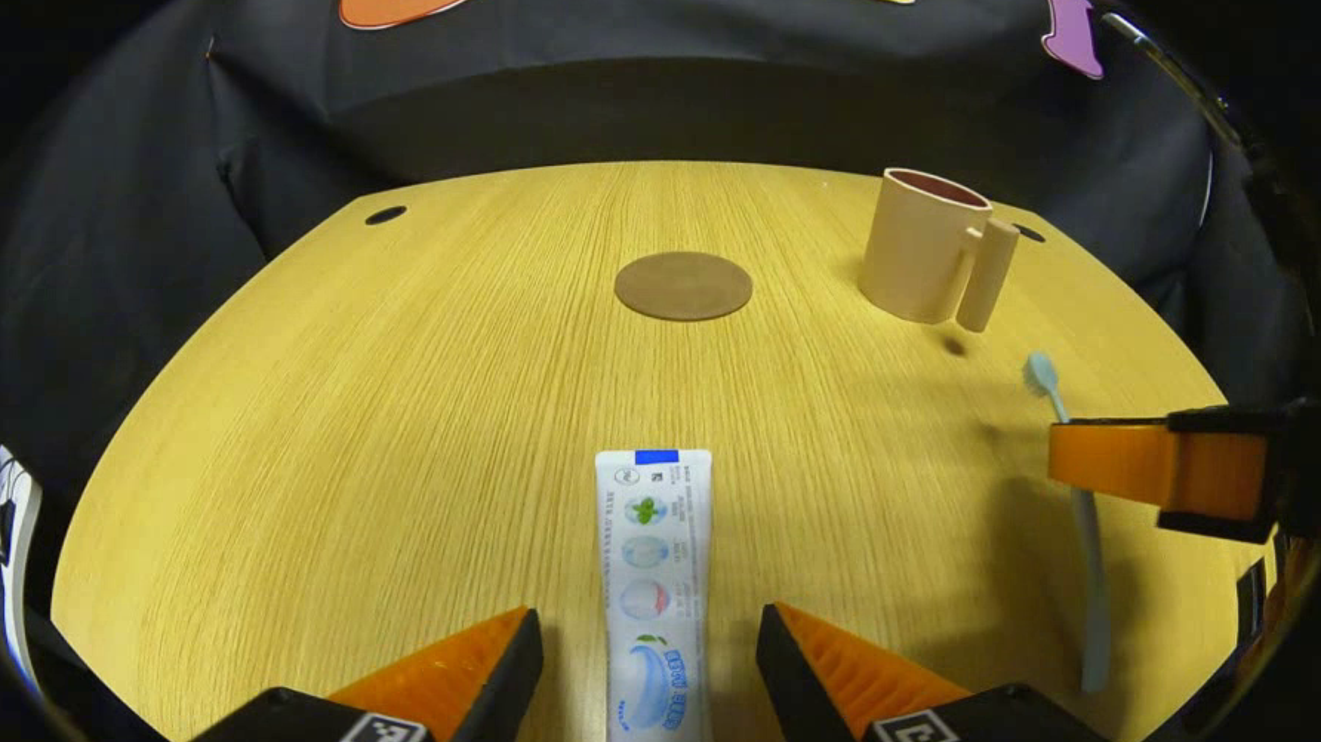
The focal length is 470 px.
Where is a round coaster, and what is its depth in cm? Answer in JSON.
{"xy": [683, 288], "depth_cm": 28.2}
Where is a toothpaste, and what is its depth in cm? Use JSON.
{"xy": [670, 732], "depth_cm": 11.0}
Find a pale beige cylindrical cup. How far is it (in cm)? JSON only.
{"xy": [914, 273], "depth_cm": 23.9}
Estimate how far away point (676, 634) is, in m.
0.13
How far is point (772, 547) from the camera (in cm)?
16.9
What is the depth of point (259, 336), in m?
0.28
